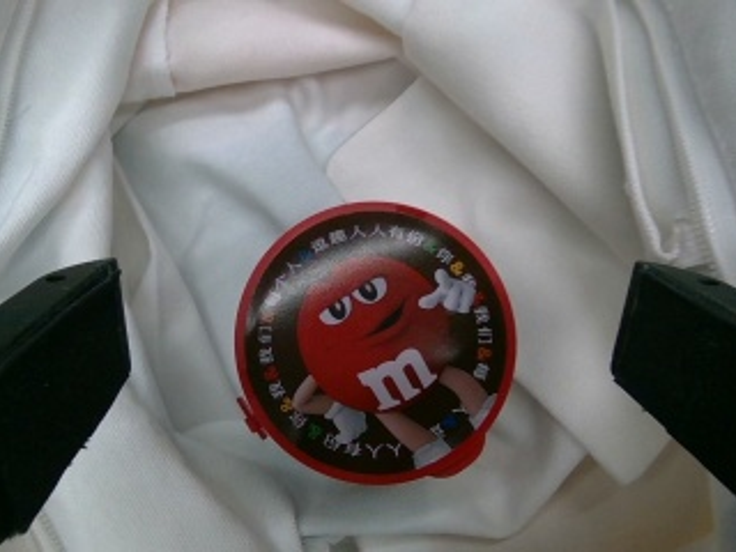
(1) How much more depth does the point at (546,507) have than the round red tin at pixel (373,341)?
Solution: 6.1 centimetres.
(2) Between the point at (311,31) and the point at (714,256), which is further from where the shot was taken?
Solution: The point at (311,31).
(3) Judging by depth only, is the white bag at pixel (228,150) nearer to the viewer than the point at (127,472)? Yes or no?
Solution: No.
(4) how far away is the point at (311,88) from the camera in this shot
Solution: 20.2 centimetres.
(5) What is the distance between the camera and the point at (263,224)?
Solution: 19.7 centimetres.
